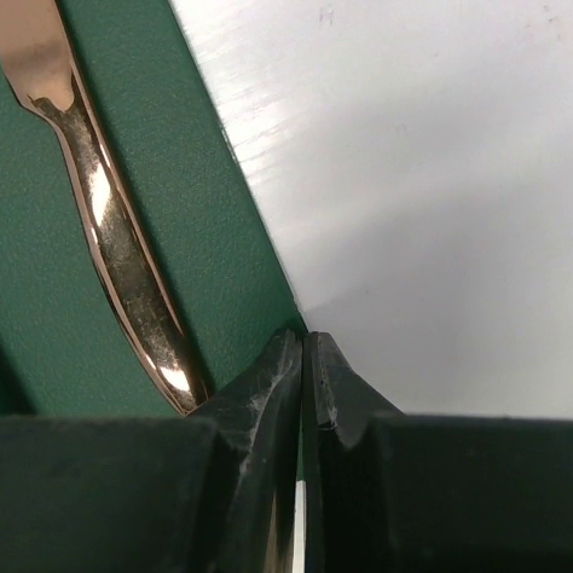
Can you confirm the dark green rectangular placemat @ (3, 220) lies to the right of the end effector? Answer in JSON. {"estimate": false}
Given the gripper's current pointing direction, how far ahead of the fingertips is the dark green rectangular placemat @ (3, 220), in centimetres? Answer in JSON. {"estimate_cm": 1.8}
